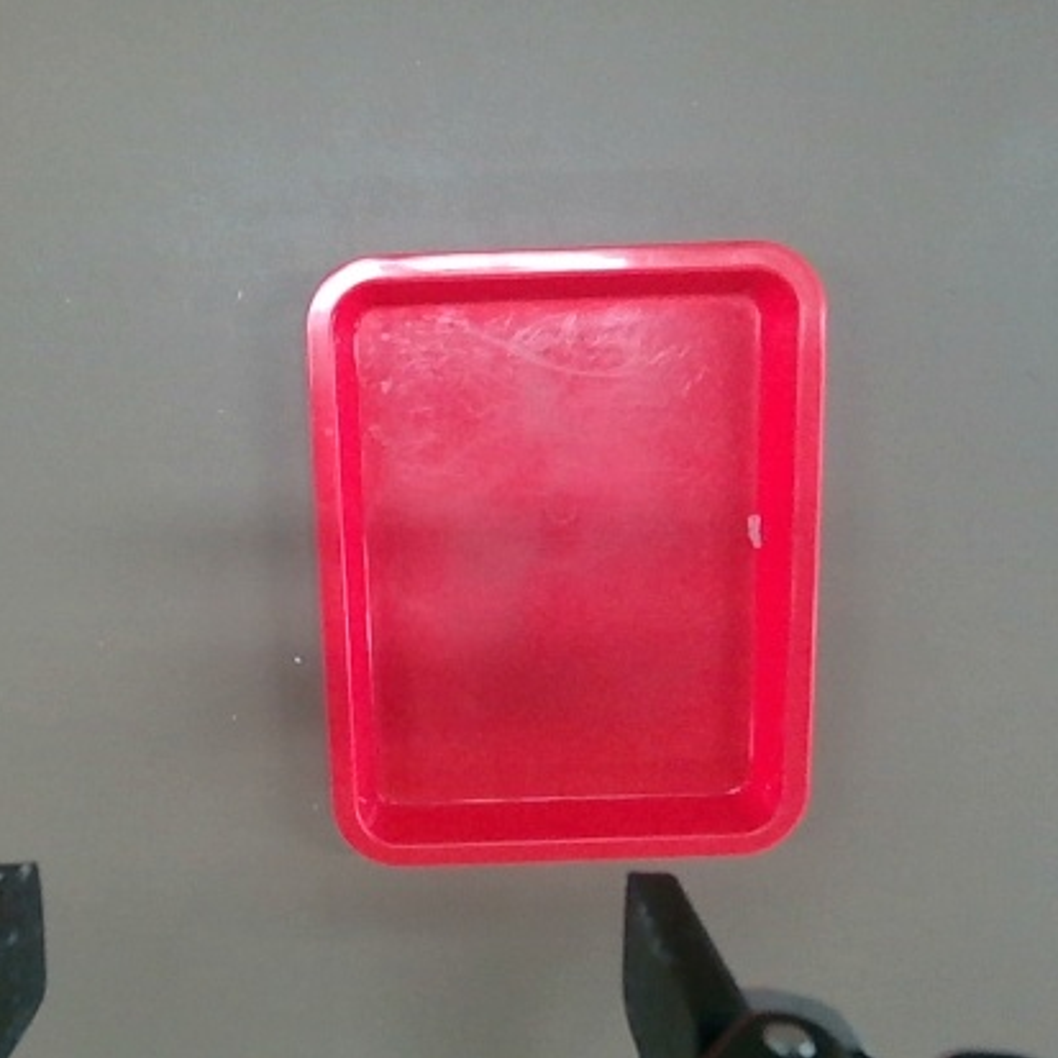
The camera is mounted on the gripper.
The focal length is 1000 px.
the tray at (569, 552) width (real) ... 27 cm
